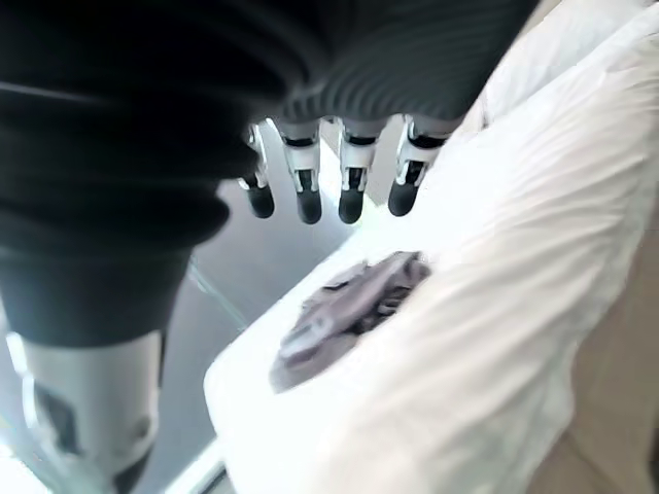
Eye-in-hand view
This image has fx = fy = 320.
(1) whether pixel (644, 421) is farther from the viewer than pixel (98, 323)
(Y/N)
Solution: Y.
(2) What's the distance to pixel (56, 292) from the camera position? (Unit: centimeters)
Solution: 6.0 cm.
(3) Do you think pixel (423, 164) or pixel (481, 84) is closer to the camera?
Solution: Pixel (481, 84).
(4) Give the depth of pixel (476, 18) relative to the camera. (Unit: centimeters)
Solution: 6.4 cm.
(5) What's the straight distance from pixel (111, 275) over to pixel (423, 164)? (Unit: centimeters)
Solution: 12.9 cm.
